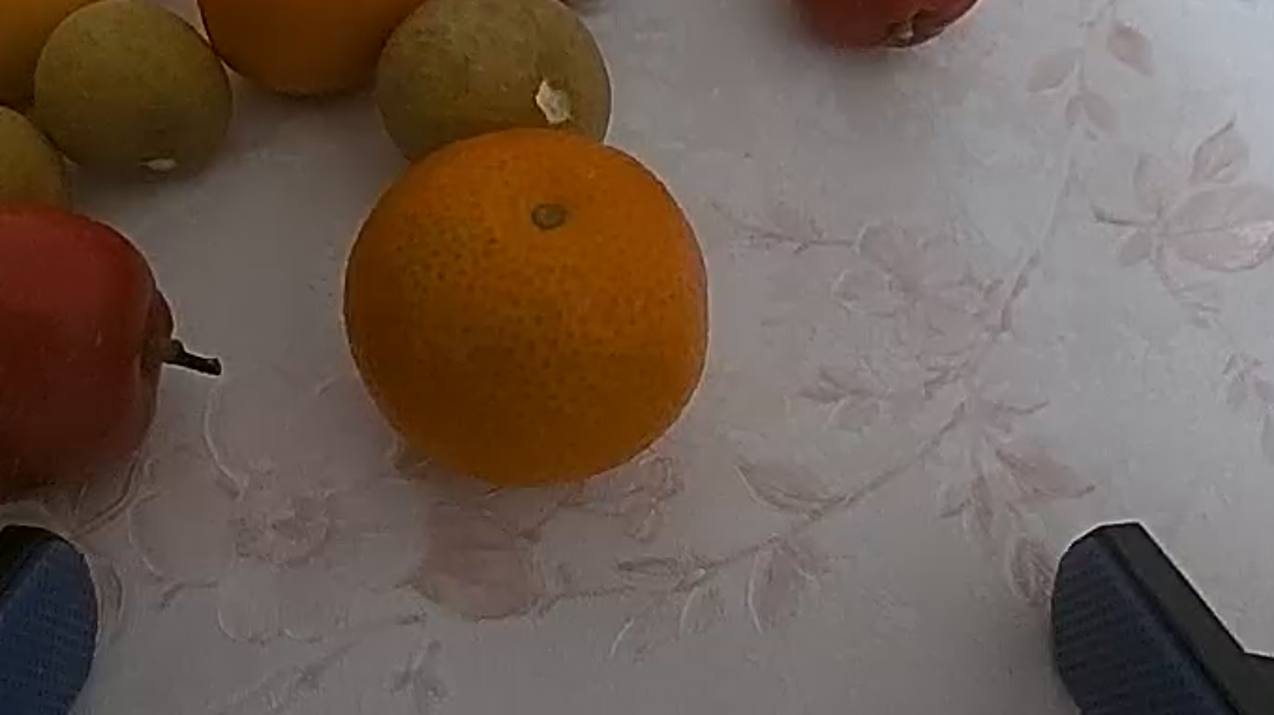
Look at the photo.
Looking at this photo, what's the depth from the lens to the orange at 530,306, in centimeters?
~10.1 cm
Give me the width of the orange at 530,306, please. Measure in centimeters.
~3.4 cm
